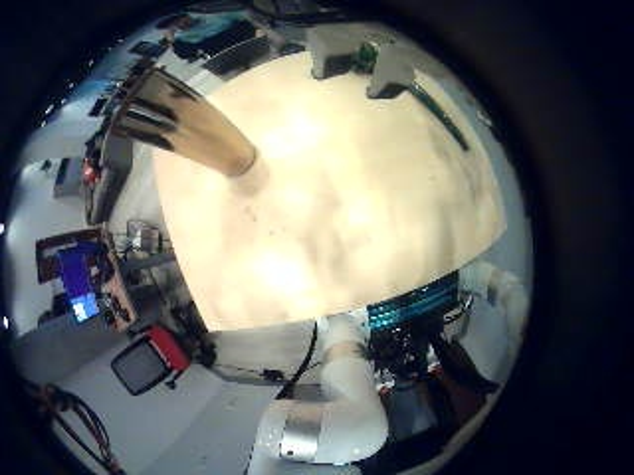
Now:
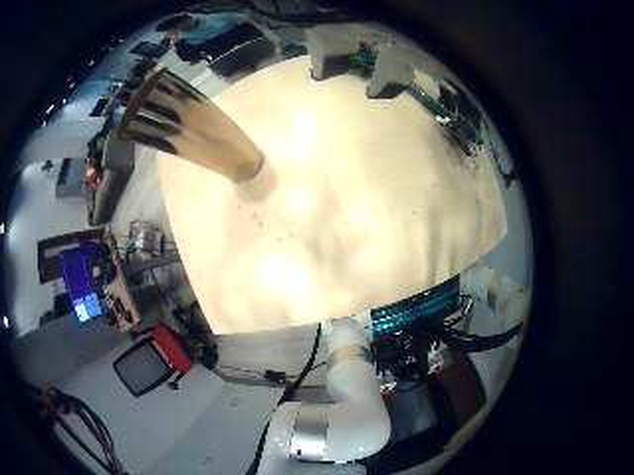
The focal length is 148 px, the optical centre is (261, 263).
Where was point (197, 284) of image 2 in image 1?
[191, 281]
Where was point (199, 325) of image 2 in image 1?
[196, 324]
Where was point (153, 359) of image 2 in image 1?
[151, 358]
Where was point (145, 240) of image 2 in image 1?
[143, 238]
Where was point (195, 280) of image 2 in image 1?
[189, 277]
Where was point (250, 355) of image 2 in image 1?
[249, 354]
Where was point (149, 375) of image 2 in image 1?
[147, 374]
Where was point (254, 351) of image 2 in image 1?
[252, 350]
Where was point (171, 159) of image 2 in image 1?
[167, 155]
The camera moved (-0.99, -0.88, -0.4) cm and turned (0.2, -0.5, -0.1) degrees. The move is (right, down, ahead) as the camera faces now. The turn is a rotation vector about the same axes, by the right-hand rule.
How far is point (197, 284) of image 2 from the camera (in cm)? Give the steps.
In image 1: (191, 281)
Lens distortion: small
Corrected for the turn = (191, 281) rotated by (-0.2, 0.5, 0.1) degrees = (193, 281)
Parallax in x = 193 - 197 = -4 px, too small to triangulate
Depth ≈ 45.8 cm
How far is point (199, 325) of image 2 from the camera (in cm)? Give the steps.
In image 1: (196, 324)
Lens distortion: too large to triangulate
Depth ≈ 158.1 cm
